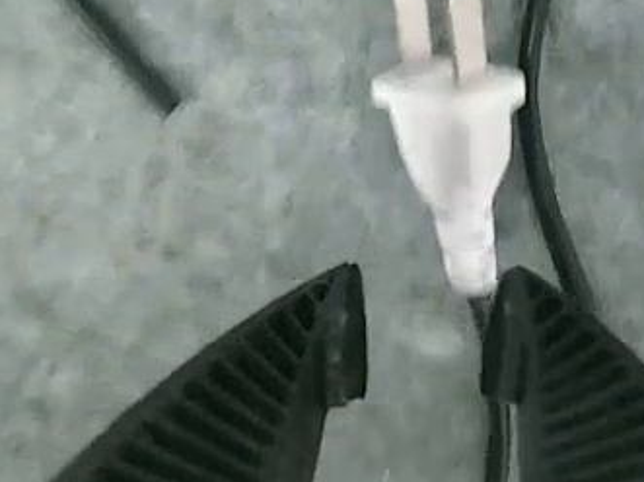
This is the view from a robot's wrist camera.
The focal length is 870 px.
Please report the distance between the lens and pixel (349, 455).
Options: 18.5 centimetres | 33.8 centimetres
18.5 centimetres
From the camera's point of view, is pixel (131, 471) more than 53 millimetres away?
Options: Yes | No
Yes
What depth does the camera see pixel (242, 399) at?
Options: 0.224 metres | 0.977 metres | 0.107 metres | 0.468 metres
0.107 metres
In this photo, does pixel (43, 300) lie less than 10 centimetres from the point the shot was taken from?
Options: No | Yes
No
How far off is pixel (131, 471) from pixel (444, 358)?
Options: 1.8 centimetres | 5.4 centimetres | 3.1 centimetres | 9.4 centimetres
9.4 centimetres
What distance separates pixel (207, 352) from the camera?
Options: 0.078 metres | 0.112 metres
0.112 metres
